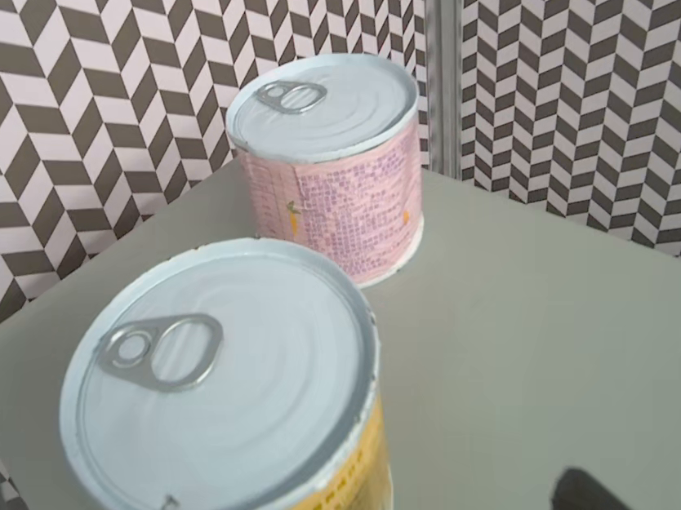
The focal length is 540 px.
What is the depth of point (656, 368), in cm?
17.2
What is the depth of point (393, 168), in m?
0.196
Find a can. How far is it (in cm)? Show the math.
Location: (319, 122)
Opposite edges: (245, 175), (420, 167)
Size in the image = sqrt((420 - 245)^2 + (175 - 167)^2) = 175 px
Actual size: about 6.6 cm
Depth = focal length * actual size / size in the image = 540 * 6.6 / 175 = 20.4 cm
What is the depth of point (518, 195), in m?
0.745
